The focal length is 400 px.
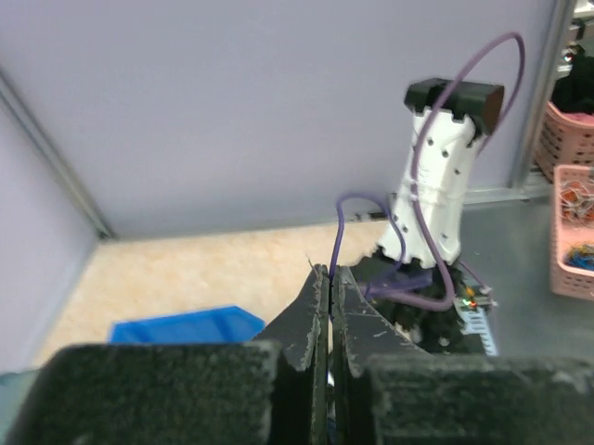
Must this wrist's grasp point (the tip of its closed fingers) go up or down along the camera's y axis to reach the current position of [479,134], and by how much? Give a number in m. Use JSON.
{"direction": "up", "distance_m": 0.127}

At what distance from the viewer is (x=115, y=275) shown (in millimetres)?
915

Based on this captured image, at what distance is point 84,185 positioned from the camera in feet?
3.211

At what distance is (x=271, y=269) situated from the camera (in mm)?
851

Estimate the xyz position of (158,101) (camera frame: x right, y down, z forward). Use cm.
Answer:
(-27.3, -24.0, 81.8)

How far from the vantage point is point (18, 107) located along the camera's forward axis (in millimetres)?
828

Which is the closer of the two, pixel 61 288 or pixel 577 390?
pixel 577 390

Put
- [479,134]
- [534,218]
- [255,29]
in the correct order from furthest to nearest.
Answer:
[534,218], [255,29], [479,134]

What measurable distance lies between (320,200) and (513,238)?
43.4 cm

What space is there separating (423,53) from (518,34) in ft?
0.522

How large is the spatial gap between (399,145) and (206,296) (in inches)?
20.14

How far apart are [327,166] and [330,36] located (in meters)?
0.280

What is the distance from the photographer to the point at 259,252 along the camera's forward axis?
0.893m

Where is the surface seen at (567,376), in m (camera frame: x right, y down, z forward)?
(0.021, 0.012, 0.030)

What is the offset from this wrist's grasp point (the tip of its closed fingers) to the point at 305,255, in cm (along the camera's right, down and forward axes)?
(0.8, 5.1, 71.5)

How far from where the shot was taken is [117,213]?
3.386 feet

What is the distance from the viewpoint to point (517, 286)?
0.711 metres

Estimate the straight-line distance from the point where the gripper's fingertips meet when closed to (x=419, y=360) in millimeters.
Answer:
117

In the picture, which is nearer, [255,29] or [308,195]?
[255,29]

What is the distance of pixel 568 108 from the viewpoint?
0.822 metres

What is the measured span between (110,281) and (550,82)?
3.238ft

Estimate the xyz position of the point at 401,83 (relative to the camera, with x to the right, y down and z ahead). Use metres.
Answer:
(0.202, -0.267, 0.755)

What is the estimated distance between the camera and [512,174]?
871 millimetres

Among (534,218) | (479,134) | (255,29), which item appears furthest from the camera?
(534,218)

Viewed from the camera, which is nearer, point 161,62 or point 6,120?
point 161,62

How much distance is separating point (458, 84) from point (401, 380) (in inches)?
19.56

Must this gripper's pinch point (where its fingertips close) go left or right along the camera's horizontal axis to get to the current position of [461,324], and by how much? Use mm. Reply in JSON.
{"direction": "right", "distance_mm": 273}
